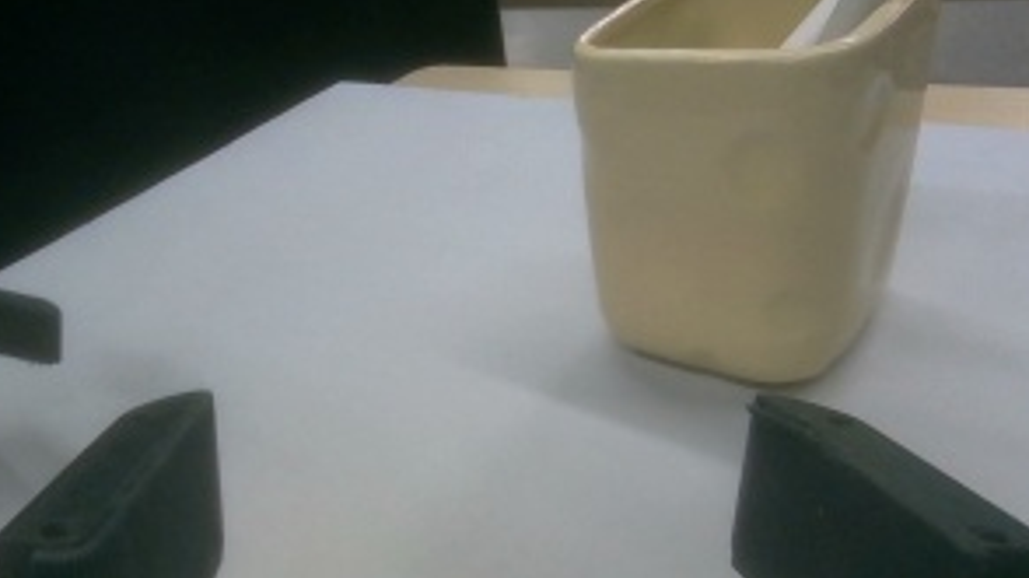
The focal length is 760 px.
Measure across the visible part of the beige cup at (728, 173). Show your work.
Physical size ≈ 9.5 cm
Opposite edges: (586, 173), (908, 173)
Apparent size = 908 − 586 = 322 px
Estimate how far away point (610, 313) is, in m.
0.273
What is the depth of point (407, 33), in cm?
143.9
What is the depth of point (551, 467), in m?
0.252
